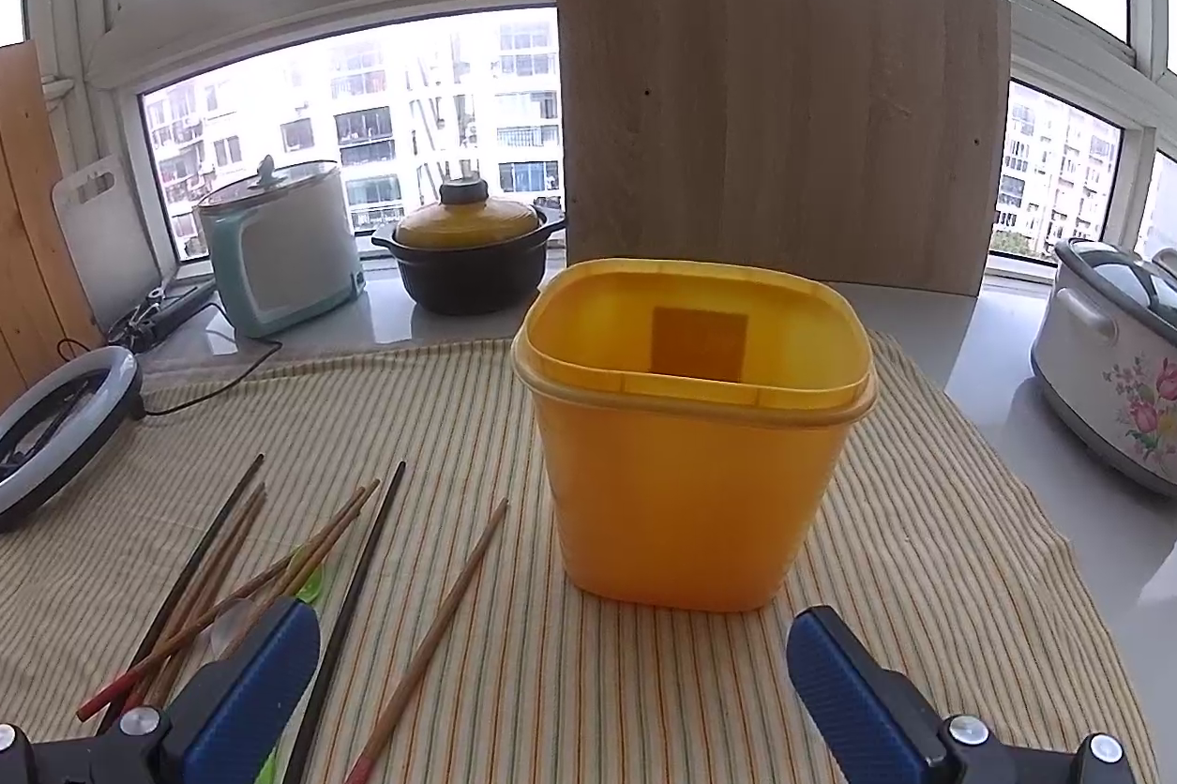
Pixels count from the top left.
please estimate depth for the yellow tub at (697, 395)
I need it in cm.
18.6
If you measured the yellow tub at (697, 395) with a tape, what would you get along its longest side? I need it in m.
0.171
